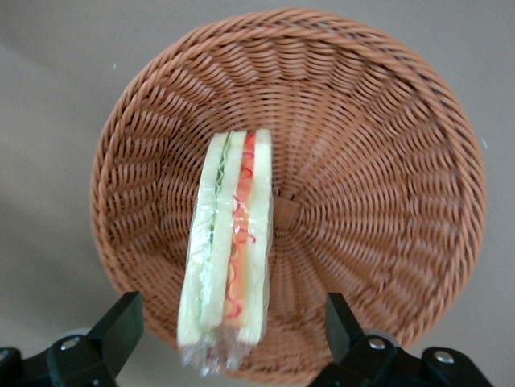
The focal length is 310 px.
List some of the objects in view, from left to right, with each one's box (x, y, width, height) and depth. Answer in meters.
- brown wicker basket: [91, 9, 395, 374]; 0.262 m
- wrapped sandwich: [177, 129, 95, 245]; 0.182 m

